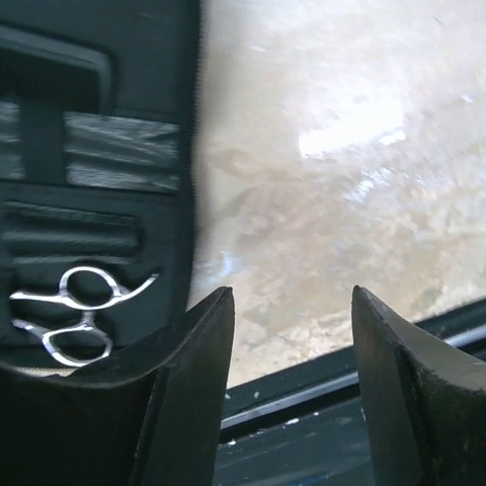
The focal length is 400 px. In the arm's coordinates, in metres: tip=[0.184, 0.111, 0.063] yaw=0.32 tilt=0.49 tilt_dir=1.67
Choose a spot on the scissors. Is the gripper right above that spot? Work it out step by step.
Scissors: pixel (120, 294)
Going straight down, the gripper lands at: (281, 239)
Offset right in the image: about -0.079 m
Offset up in the image: about -0.018 m
Image right, in the arm's axes = (cos(yaw), sin(yaw)) = (cos(0.32), sin(0.32)) = (0.949, 0.315)
Image up, in the arm's axes = (-sin(yaw), cos(yaw)) = (-0.315, 0.949)
Move = offset right * image right + offset up * image up = -0.079 * (0.949, 0.315) + (-0.018) * (-0.315, 0.949) = (-0.069, -0.042) m
Goal = tip + move = (0.184, 0.111) + (-0.069, -0.042) = (0.115, 0.069) m
Length of the move = sqrt((-0.069)^2 + (-0.042)^2) = 0.081 m
Lined up (within 0.02 m)? 0.081 >= 0.02, so no
